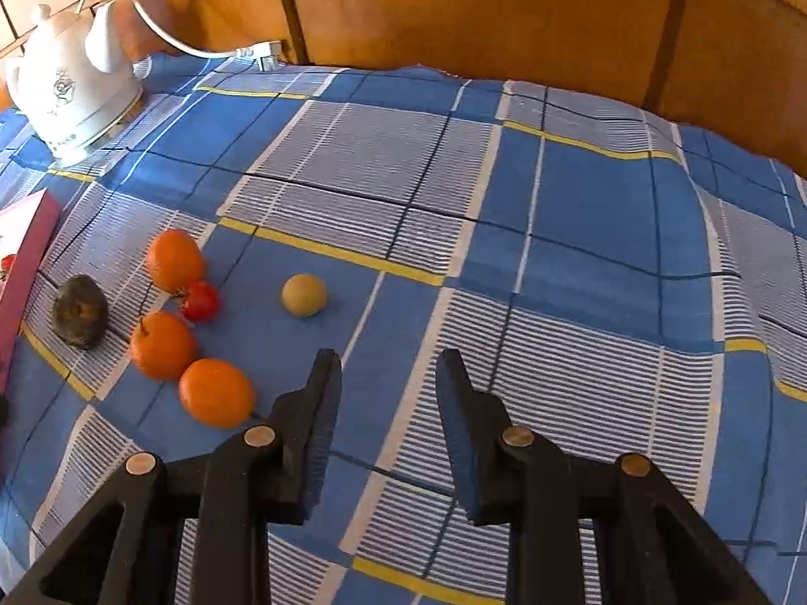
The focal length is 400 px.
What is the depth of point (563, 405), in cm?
17.5
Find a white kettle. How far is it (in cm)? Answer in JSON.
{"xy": [72, 93], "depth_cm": 30.7}
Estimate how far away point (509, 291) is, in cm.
21.6
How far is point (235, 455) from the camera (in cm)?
7.0
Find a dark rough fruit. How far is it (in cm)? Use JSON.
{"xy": [80, 311], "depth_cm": 20.4}
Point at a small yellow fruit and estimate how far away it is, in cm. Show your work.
Position in the image: (304, 296)
Edge pixels: (280, 296), (328, 296)
Size in pixels = 328 - 280 = 48 px
Physical size ≈ 2.7 cm
Depth = focal length * physical size / size in pixels = 400 * 2.7 / 48 = 22.5 cm
